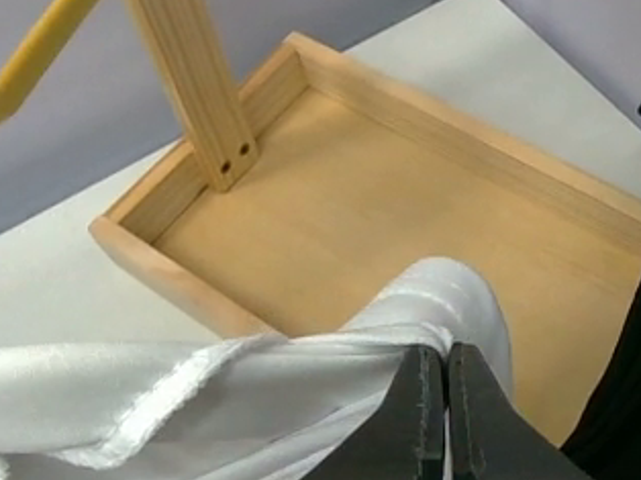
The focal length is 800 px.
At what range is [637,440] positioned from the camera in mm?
393

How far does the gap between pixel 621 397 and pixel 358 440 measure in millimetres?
353

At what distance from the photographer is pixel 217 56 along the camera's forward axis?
23.40 inches

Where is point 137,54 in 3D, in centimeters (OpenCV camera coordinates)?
(-14.9, -15.4, 70.3)

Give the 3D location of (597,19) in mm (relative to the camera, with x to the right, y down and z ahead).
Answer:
(224, -180, 625)

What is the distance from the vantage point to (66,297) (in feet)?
2.161

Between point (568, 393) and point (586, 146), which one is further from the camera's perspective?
point (586, 146)

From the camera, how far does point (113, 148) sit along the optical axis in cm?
76.0

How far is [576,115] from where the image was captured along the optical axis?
65.6 cm

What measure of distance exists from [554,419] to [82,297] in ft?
1.218

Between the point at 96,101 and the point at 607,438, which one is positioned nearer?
the point at 607,438

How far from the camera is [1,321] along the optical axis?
0.660 meters

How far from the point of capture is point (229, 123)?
640 millimetres

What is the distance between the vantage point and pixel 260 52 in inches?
29.92

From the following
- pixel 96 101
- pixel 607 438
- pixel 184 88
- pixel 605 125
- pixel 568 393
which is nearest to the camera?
pixel 607 438

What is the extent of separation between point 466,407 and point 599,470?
338 millimetres

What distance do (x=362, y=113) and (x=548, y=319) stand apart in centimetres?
24.6

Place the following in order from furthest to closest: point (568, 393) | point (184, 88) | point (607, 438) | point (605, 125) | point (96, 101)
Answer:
point (96, 101), point (605, 125), point (184, 88), point (568, 393), point (607, 438)

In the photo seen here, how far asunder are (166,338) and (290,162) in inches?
6.86

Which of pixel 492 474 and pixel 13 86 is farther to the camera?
pixel 13 86

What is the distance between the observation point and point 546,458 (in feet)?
0.282

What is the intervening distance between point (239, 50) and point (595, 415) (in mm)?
475

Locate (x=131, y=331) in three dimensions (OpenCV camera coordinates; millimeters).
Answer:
(-139, 69, 631)
